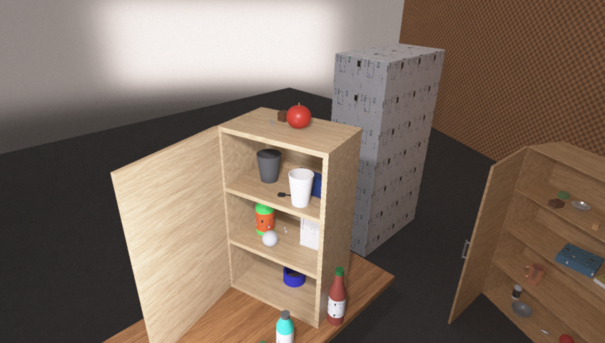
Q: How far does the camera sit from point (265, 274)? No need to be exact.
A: Around 1.5 m.
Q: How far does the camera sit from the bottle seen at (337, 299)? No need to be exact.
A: Around 1.3 m.
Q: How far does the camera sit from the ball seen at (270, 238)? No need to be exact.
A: Around 1.3 m.
